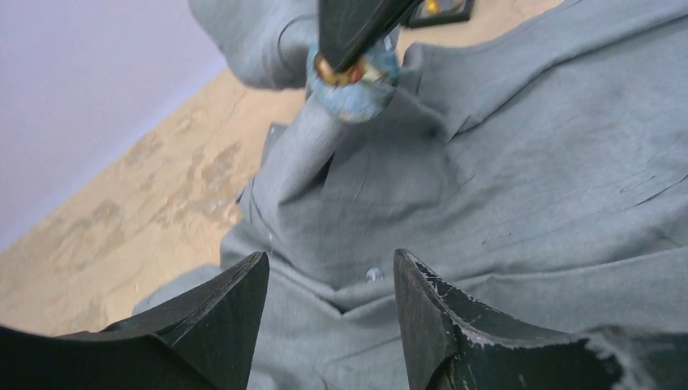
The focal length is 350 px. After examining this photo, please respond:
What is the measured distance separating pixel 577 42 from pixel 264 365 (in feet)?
1.142

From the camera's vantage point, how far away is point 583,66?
10.80 inches

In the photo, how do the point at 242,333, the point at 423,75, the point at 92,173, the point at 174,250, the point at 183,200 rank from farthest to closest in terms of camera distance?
1. the point at 92,173
2. the point at 183,200
3. the point at 174,250
4. the point at 423,75
5. the point at 242,333

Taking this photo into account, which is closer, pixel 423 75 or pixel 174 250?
pixel 423 75

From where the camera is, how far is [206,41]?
0.523m

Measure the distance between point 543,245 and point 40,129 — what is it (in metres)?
0.577

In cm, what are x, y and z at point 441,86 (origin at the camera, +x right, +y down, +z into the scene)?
(8.4, -10.1, 31.4)

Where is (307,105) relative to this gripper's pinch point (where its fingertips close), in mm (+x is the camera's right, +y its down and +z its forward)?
(-13, -71, 24)

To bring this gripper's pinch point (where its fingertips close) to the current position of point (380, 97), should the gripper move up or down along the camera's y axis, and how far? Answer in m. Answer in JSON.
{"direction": "up", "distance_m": 0.066}

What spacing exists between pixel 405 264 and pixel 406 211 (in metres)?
0.120

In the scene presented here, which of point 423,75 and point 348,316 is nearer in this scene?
point 348,316

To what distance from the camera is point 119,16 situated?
44.3cm

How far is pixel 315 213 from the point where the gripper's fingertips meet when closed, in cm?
5.4

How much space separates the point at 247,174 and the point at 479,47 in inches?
10.53

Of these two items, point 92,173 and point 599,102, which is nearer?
point 599,102

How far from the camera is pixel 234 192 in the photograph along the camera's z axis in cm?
35.6

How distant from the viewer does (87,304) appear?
1.109 ft

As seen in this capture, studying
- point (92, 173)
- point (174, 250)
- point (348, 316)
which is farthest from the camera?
point (92, 173)

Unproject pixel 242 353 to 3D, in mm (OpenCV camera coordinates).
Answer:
(-34, 50, 112)

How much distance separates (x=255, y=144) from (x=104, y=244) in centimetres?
20.2

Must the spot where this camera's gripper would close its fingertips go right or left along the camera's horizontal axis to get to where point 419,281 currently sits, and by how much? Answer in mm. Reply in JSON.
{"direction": "right", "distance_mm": 29}

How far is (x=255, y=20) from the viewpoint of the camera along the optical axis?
0.199m

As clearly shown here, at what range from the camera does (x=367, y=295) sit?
214 mm

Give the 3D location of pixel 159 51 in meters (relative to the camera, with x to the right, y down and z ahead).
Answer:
(-0.269, -0.208, 0.489)

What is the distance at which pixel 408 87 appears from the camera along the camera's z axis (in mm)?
273

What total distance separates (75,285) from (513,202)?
428 mm

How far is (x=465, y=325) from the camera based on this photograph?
7.4 cm
